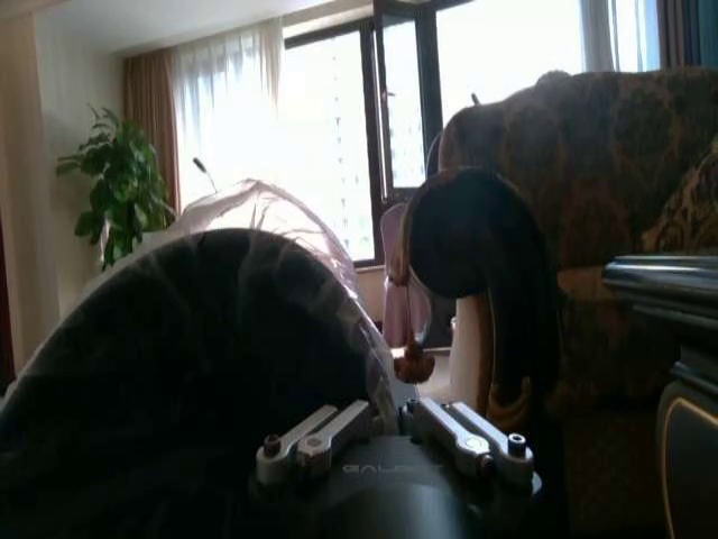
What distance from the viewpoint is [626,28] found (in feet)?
9.786

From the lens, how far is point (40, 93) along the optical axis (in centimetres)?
288.3

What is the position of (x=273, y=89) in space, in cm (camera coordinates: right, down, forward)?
(-84.1, -134.2, 349.1)

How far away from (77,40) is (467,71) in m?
3.493

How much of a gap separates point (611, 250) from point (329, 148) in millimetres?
2851

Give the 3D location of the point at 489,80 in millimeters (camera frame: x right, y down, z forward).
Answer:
(1188, -1355, 3353)

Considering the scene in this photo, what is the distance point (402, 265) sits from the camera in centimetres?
80.3

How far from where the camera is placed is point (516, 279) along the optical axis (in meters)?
0.768

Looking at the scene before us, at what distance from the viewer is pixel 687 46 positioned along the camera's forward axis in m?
2.666

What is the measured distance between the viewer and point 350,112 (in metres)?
3.600

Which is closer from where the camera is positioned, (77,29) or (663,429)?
(663,429)

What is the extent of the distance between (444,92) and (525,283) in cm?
302.5

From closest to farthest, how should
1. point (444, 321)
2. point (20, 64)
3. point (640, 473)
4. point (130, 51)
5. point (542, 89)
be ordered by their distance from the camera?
point (640, 473) → point (542, 89) → point (444, 321) → point (20, 64) → point (130, 51)

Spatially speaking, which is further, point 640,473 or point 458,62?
point 458,62

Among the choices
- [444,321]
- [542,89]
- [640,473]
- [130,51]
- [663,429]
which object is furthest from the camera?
[130,51]

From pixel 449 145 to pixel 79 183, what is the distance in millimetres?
3230

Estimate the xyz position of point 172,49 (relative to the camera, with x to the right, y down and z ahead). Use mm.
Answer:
(-1912, -1718, 3681)

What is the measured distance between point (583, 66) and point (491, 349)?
3.110m

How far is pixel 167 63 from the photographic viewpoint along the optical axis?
11.987ft

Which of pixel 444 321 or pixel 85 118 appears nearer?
pixel 444 321

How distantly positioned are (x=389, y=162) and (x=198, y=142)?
195.8 centimetres

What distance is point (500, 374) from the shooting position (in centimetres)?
77.6

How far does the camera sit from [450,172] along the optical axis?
0.787m
